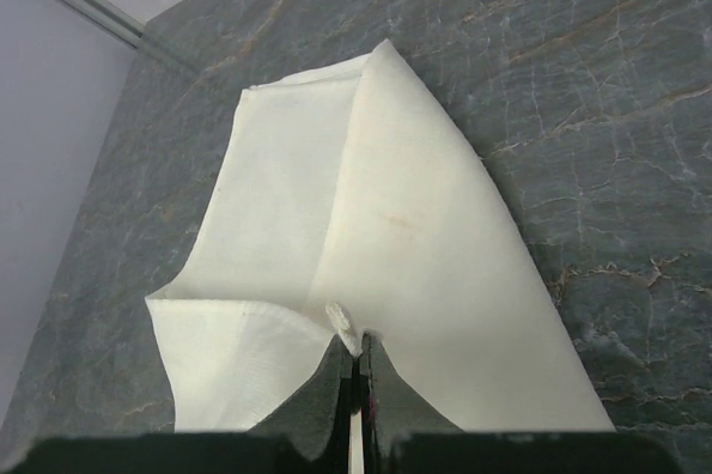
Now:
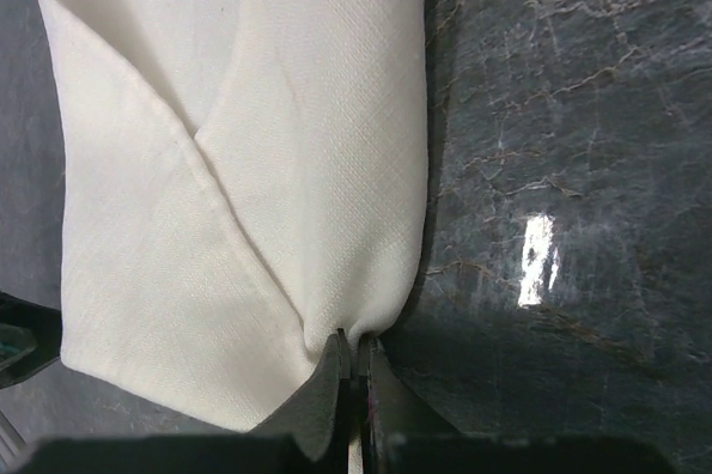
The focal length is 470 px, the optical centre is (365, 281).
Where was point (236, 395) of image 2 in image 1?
out of view
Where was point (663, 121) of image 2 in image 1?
out of view
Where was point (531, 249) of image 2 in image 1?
out of view
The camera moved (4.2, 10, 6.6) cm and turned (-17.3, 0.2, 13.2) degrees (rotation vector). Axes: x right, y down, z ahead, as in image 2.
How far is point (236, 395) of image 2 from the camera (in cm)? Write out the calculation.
Same point in image 1: out of view, so can't triangulate
Estimated depth ~ 18.0 cm
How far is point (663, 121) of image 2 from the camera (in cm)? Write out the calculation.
Same point in image 1: out of view, so can't triangulate
Estimated depth ~ 9.5 cm
